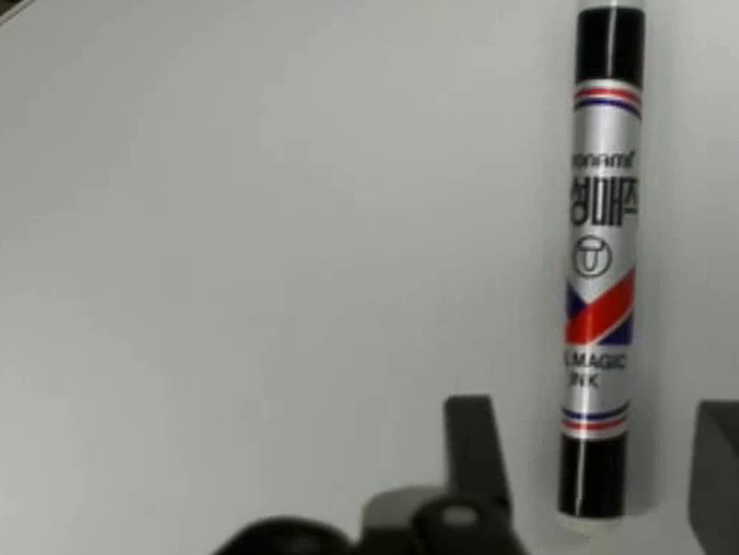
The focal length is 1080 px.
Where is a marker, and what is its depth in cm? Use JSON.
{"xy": [600, 207], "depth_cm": 24.6}
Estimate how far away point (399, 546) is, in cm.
12.9
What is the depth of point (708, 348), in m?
0.254
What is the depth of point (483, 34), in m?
0.256
